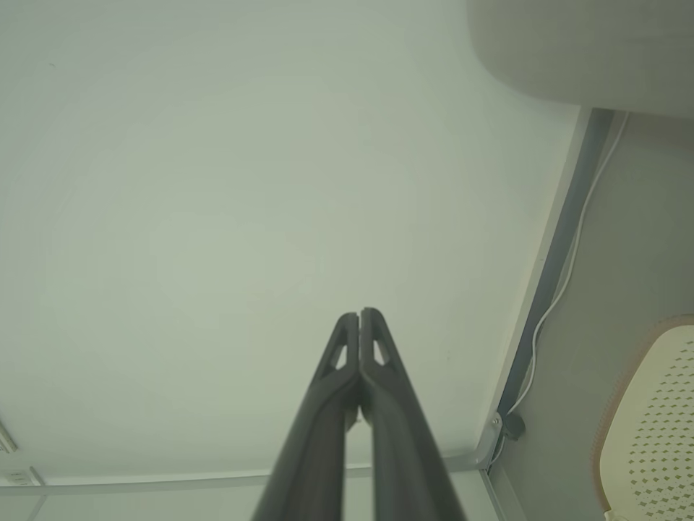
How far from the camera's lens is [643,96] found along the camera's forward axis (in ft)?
0.731

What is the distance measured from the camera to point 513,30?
0.310 meters

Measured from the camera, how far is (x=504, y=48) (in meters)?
0.344

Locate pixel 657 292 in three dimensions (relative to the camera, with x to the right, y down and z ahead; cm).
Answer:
(47.1, 4.8, 51.6)

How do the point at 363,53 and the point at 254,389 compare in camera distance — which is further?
the point at 254,389

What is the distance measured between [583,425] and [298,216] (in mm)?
684

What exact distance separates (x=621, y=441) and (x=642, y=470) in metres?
0.055

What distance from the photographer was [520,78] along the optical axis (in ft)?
1.164

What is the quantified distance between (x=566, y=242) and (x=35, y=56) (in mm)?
936

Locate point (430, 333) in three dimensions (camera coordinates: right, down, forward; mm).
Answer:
(189, 165, 799)

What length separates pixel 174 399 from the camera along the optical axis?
803 mm

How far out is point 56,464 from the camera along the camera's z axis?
0.860 m

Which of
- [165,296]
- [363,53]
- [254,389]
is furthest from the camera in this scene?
[254,389]

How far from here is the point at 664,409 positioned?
0.403m

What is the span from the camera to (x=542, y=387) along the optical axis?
796 mm

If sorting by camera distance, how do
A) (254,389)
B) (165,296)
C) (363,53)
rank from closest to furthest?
(363,53)
(165,296)
(254,389)

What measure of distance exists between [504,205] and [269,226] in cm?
44.5

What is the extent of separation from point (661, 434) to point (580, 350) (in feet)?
0.900

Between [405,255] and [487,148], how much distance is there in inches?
9.41

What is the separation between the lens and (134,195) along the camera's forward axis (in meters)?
0.606

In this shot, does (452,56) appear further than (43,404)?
No

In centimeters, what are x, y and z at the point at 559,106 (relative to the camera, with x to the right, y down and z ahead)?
(36.0, -26.1, 61.0)
